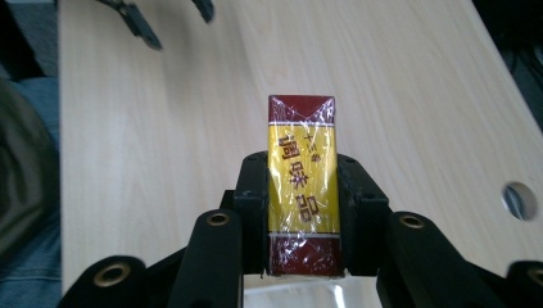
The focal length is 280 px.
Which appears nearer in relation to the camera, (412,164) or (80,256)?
(80,256)

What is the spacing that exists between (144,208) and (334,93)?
260mm

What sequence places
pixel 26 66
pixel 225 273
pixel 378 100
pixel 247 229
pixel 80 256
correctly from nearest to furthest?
pixel 225 273 → pixel 247 229 → pixel 80 256 → pixel 378 100 → pixel 26 66

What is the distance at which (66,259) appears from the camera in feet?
0.849

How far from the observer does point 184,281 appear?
0.169 feet

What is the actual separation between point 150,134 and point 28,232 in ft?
0.626

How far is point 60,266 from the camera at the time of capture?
12.78 inches

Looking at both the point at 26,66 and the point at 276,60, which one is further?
the point at 26,66

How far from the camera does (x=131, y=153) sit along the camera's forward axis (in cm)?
29.7

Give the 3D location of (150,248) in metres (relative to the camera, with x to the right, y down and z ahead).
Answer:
(-0.118, 0.093, 0.272)

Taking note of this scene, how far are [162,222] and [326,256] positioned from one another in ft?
0.780

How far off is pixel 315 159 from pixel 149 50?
32.2cm

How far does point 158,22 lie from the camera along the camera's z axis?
0.352m

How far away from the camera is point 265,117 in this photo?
0.333 meters

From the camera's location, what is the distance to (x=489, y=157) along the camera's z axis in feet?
1.188

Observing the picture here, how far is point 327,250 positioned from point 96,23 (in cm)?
39.2

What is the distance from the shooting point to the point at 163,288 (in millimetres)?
63

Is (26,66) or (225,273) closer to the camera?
(225,273)

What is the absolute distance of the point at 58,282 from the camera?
1.037 feet

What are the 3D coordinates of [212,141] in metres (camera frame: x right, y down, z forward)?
(-0.067, -0.014, 0.315)

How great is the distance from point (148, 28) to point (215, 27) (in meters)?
0.145

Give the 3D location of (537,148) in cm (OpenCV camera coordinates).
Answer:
(35.9, -0.8, 37.7)

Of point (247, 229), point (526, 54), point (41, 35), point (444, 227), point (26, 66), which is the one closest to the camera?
point (247, 229)
